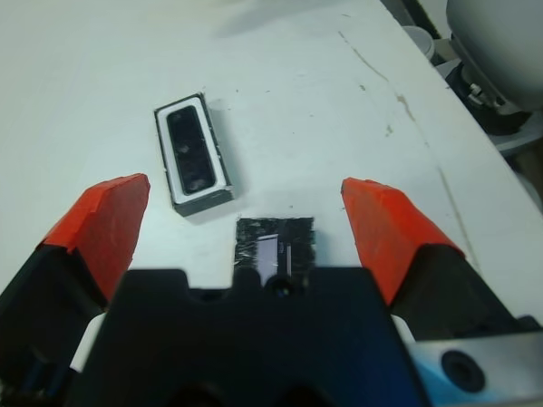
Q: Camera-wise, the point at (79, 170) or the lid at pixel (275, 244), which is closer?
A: lid at pixel (275, 244)
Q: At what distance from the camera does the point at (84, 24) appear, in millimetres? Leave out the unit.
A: 357
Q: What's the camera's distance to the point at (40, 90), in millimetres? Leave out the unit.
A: 320
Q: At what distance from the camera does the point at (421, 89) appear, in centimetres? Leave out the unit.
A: 25
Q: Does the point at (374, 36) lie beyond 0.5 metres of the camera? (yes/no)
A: no
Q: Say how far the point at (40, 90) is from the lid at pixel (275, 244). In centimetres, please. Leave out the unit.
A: 37
